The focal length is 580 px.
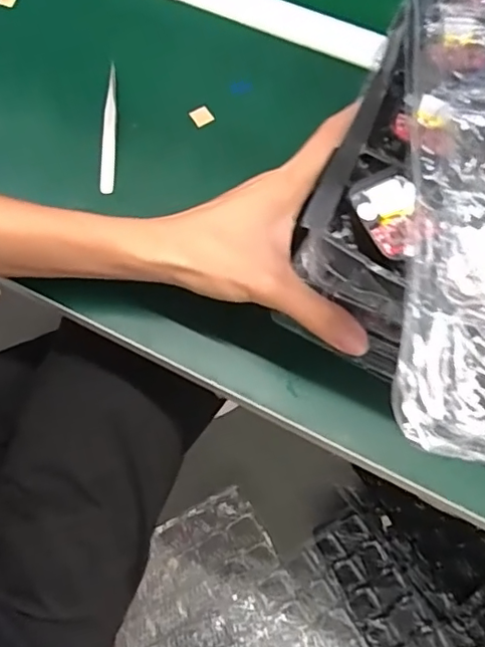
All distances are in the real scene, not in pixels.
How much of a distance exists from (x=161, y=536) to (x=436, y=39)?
899mm

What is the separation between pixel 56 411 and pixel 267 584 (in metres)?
0.658

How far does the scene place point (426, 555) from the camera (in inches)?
40.54

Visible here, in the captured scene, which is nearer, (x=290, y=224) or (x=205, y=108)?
(x=290, y=224)

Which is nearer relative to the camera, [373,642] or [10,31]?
[10,31]

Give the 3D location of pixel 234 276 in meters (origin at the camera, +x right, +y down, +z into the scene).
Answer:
(-0.006, -0.028, 0.332)

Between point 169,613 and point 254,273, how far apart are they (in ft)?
2.738

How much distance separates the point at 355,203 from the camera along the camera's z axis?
284 millimetres

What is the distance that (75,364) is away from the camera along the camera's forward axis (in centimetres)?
48.6

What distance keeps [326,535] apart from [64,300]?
0.765m

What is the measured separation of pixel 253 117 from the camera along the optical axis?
46.2cm

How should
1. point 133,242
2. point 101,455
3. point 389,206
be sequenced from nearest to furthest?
point 389,206
point 133,242
point 101,455

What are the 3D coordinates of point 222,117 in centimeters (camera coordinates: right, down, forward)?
(-1.7, -16.8, 46.1)

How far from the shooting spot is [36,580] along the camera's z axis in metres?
0.420

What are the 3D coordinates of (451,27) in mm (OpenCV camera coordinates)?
(108, -156, 312)

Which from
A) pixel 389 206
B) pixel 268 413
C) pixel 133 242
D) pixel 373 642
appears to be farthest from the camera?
pixel 373 642

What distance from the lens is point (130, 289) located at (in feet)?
1.258

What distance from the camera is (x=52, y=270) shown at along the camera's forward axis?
1.155ft

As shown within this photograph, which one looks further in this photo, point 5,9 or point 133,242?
point 5,9

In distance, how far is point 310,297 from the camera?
0.333 m

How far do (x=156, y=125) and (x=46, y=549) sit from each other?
1.098 ft

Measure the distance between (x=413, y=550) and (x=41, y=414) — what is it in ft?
2.543

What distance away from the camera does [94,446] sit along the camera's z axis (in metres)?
0.455
